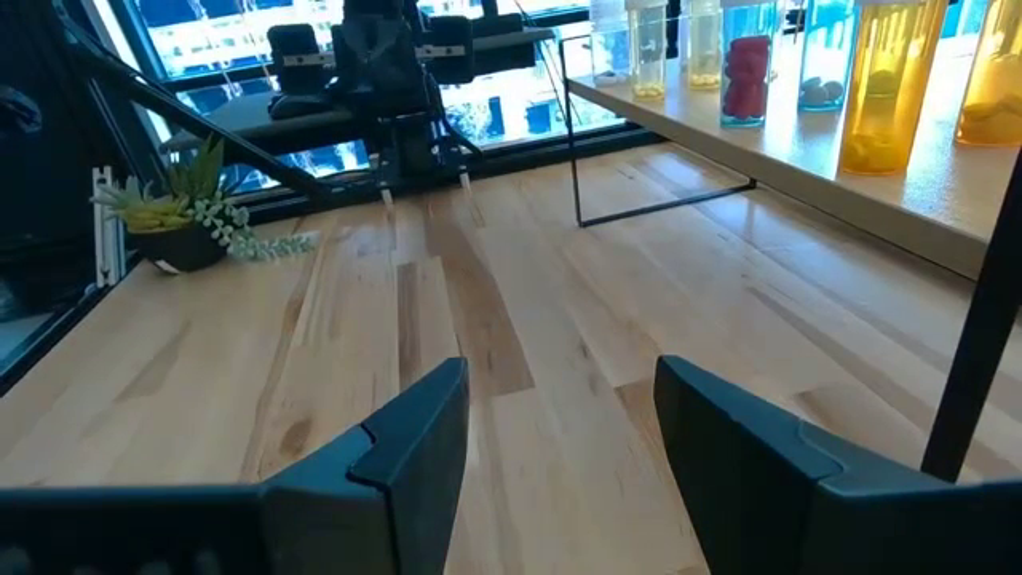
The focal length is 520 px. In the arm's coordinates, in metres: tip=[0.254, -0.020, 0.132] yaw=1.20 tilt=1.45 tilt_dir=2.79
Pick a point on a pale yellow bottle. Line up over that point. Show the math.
Pale yellow bottle: pixel (899, 26)
Spot straight below the gripper: below the image
Offset right in the image ≈ 0.116 m
Offset up in the image ≈ 0.091 m
Image right, in the arm's axes = (cos(yaw), sin(yaw)) = (cos(1.20), sin(1.20)) = (0.362, 0.932)
Image up, in the arm's axes = (-sin(yaw), cos(yaw)) = (-0.932, 0.362)
Move = offset right * image right + offset up * image up = 0.116 * (0.362, 0.932) + 0.091 * (-0.932, 0.362) = (-0.043, 0.141) m
Target = tip + move = (0.254, -0.020) + (-0.043, 0.141) = (0.211, 0.121) m
Distance to move = sqrt((-0.043)^2 + 0.141^2) = 0.147 m
Lined up already (within 0.02 m)? 0.147 >= 0.02, so no
